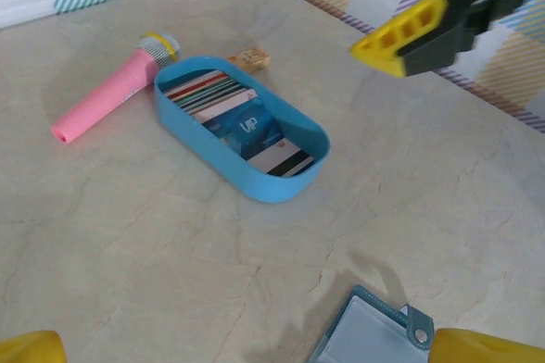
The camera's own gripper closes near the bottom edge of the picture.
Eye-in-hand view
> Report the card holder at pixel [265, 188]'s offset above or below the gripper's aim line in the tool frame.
51 mm down
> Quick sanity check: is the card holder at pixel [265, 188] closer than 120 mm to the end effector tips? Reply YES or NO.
NO
